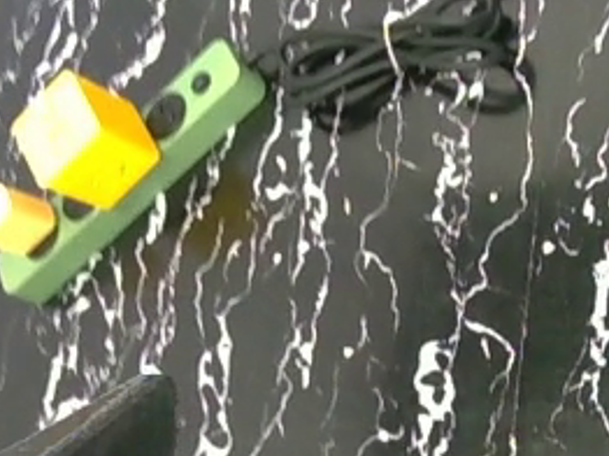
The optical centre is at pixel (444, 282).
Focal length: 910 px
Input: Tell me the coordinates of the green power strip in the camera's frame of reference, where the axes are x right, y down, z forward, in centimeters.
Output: -15.7, -13.1, 62.5
